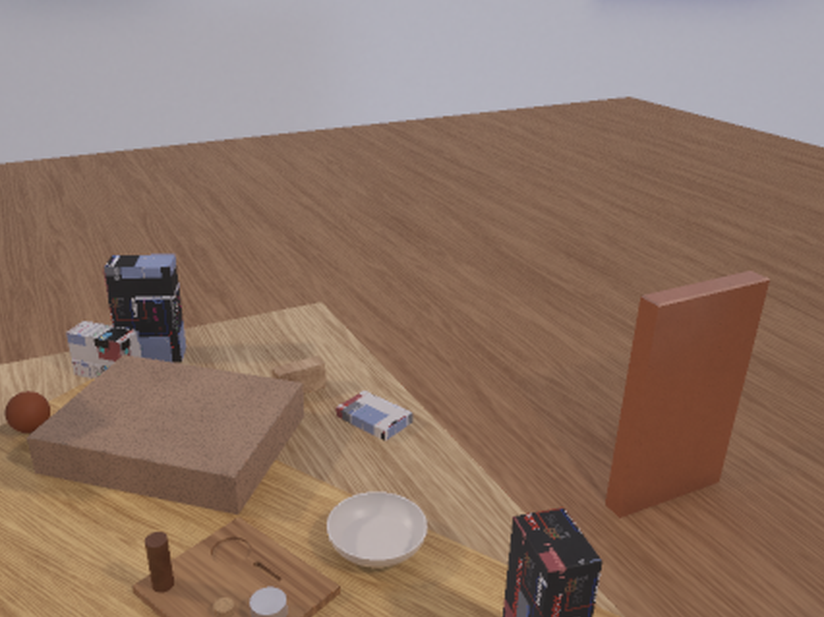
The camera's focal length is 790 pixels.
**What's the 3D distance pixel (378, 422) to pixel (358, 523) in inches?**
5.8 in.

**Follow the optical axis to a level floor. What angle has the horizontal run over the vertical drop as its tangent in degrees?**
64°.

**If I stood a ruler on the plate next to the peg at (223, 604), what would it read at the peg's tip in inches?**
0.3 in.

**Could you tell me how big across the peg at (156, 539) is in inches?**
0.7 in.

